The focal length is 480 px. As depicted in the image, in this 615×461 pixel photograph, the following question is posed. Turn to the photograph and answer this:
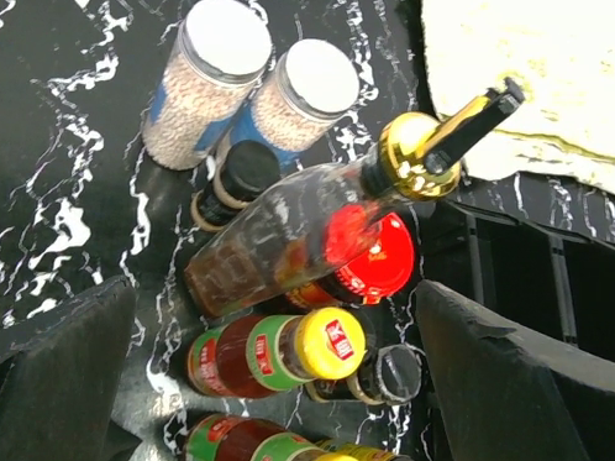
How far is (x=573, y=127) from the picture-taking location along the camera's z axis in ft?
2.171

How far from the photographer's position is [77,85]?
395 millimetres

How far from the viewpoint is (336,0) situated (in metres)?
0.574

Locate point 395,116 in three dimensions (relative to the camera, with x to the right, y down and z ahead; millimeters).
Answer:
(102, -132, 564)

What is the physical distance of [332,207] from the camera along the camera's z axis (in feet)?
0.723

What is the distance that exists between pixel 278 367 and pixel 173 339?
156 mm

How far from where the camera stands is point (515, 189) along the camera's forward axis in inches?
24.77

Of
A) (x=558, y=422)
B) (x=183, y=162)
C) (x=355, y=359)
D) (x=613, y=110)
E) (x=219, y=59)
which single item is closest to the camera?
(x=558, y=422)

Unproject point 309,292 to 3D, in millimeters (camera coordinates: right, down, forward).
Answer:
(1, 45, 354)

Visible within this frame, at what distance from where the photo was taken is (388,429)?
44.2cm

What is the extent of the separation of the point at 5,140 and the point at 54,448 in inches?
13.36

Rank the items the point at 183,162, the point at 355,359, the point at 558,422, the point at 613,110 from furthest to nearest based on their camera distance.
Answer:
1. the point at 613,110
2. the point at 183,162
3. the point at 355,359
4. the point at 558,422

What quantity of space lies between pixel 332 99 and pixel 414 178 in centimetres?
16.2

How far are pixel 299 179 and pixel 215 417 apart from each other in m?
0.201

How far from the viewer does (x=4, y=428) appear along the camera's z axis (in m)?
0.075

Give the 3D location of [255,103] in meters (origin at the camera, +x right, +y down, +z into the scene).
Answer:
(-0.039, -0.093, 0.352)

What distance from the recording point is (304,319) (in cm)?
23.2

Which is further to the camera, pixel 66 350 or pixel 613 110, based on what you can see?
pixel 613 110

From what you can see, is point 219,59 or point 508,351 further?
point 219,59

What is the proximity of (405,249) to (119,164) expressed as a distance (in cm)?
24.1

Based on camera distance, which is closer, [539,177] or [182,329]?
[182,329]

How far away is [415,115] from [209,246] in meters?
0.188

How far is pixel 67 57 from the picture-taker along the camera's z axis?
1.305ft
